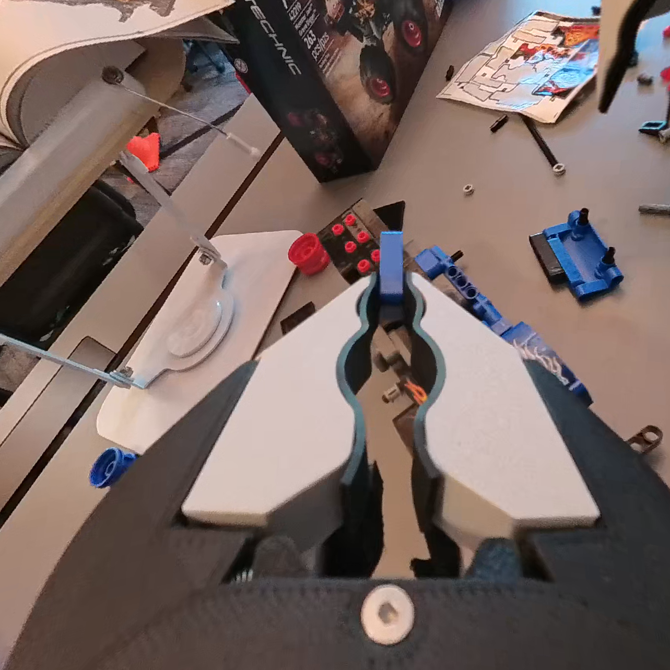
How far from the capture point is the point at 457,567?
193mm

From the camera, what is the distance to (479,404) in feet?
0.264

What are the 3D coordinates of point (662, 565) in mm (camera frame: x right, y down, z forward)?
(45, 31, 53)

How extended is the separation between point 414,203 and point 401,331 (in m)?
0.182

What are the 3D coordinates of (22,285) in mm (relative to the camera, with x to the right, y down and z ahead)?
(-842, -139, 1284)

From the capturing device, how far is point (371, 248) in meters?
0.204

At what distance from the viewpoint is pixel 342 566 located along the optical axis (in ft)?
0.732

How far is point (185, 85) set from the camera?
3.793 meters

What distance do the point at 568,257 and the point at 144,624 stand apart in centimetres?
24.6

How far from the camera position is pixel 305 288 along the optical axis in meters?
0.360

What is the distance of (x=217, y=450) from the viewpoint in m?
0.078

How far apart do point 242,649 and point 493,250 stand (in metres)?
0.265

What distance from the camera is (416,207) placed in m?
0.332

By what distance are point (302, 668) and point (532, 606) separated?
0.027 m

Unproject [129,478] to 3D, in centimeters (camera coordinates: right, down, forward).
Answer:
(-3.3, 2.3, 7.5)

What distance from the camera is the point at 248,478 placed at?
2.85 inches

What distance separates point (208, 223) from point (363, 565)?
0.427 metres
